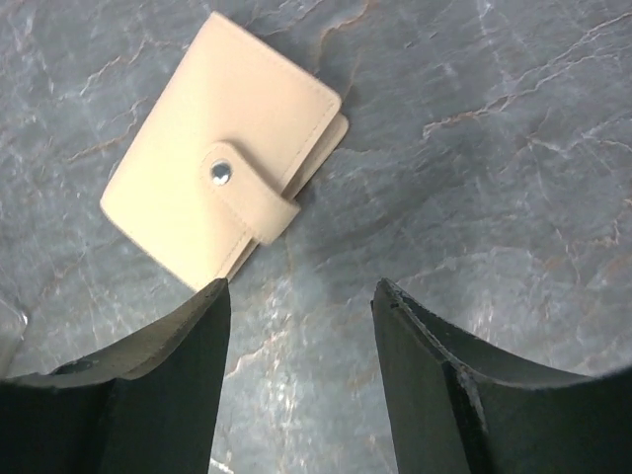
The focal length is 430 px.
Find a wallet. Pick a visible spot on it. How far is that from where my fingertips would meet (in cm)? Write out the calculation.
Where the fingertips would meet: at (301, 286), depth ≈ 15.0 cm
Wallet: at (245, 125), depth ≈ 17.8 cm
Forward = object depth − fingertip depth = 17.8 − 15.0 = 2.8 cm
Right of the fingertips ≈ -2.4 cm
Down from the fingertips ≈ -6.4 cm
Straight-line distance = √(forward² + right² + down²) = √(2.8² + (-2.4)² + (-6.4)²) = 7.4 cm
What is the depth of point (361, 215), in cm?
18.5
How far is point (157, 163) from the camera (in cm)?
19.2
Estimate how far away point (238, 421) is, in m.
0.208
